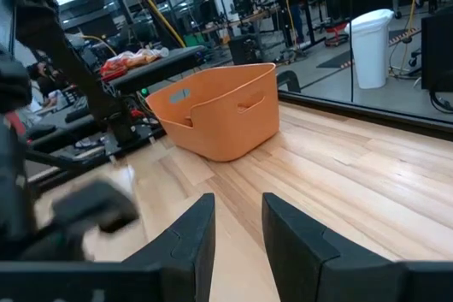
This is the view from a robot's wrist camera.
What's the depth to the basket located at (x=217, y=115)? (Unit: inches)
Around 17.5 inches
